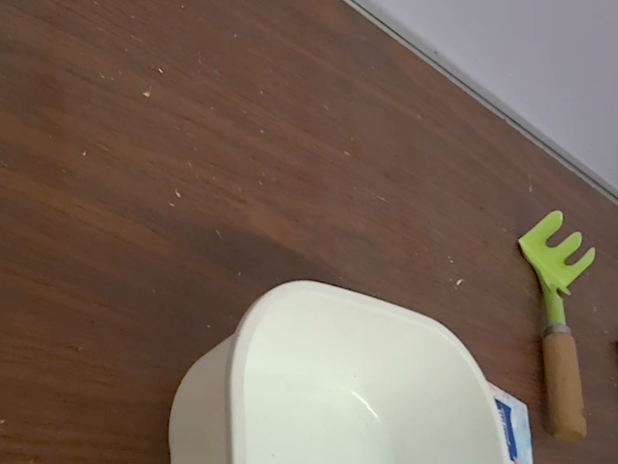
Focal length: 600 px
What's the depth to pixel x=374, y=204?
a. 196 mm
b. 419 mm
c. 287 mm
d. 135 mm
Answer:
b
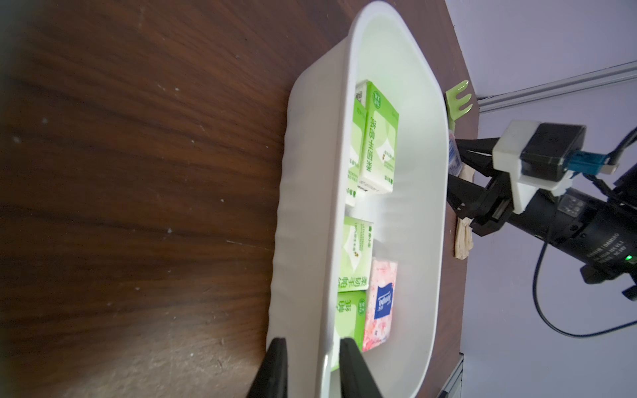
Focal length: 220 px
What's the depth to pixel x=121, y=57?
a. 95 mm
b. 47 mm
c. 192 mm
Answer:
a
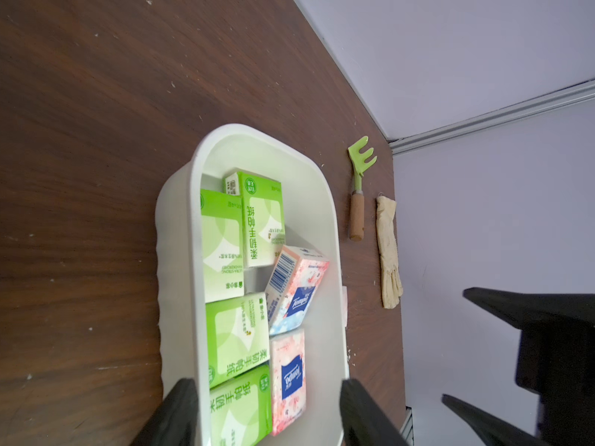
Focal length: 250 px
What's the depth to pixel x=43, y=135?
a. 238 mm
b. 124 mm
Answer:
b
